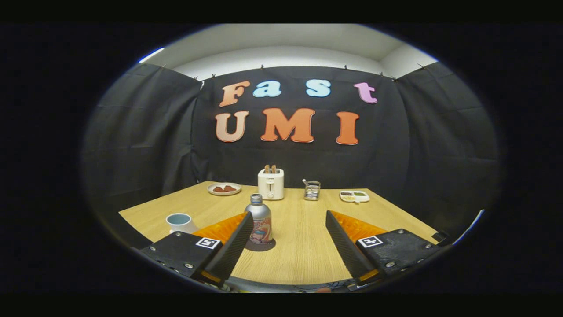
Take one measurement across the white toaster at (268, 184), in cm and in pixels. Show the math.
Physical size: about 14.1 cm
Opposite edges: (257, 184), (283, 184)
Apparent size = 283 - 257 = 26 px
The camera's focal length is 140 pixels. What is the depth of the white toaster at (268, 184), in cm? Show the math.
Depth = focal length * physical size / apparent size = 140 * 14.1 / 26 = 75.9 cm
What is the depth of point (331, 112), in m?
0.94
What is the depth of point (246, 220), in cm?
12.8
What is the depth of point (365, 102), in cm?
88.4
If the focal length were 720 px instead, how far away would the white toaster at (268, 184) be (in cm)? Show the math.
Depth = focal length * physical size / apparent size = 720 * 14.1 / 26 = 390.5 cm
